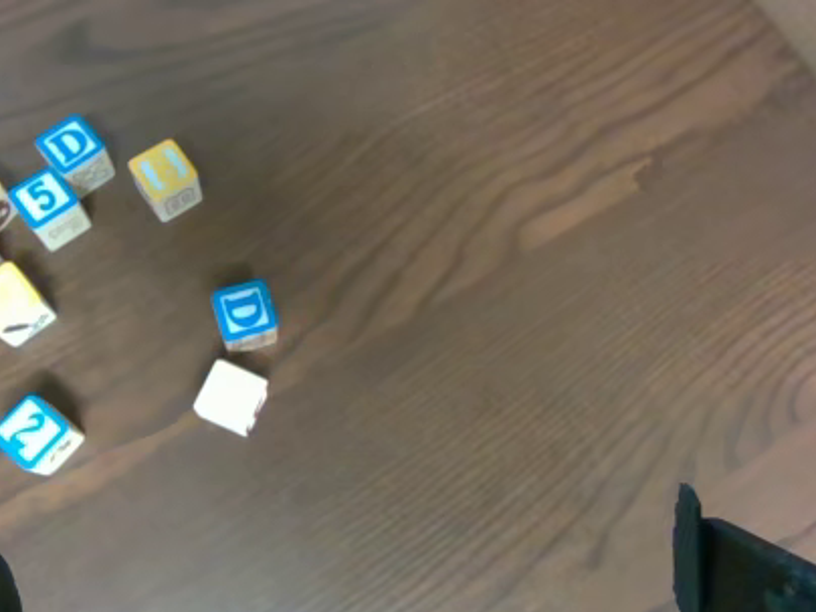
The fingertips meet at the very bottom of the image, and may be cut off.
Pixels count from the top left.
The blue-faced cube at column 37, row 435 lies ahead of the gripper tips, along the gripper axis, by 223mm.
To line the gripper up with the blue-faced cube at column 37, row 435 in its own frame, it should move 157mm left and 107mm down.
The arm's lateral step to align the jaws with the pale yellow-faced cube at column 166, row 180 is 102mm left.
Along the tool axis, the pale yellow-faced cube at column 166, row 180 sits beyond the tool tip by 327mm.
